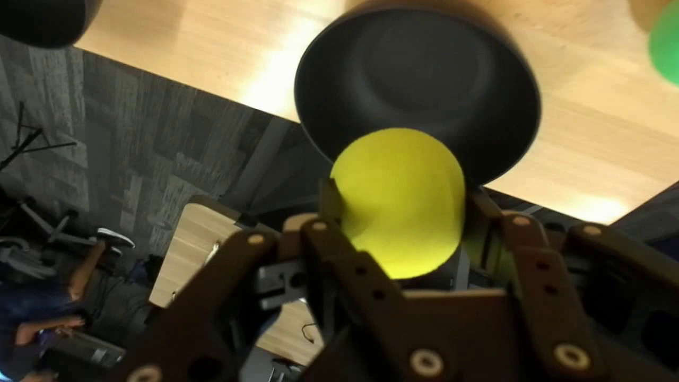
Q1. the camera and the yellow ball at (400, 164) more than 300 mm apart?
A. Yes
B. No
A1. B

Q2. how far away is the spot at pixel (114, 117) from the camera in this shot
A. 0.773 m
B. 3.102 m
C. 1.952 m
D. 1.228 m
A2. C

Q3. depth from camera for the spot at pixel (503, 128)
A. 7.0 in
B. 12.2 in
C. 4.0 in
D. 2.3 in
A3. B

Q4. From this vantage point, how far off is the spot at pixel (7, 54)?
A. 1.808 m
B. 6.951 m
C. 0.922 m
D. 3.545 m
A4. A

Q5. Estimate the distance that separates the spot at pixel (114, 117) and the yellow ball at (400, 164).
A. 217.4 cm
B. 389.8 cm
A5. A

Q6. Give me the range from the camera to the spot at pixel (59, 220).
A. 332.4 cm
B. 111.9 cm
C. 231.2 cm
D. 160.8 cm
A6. A

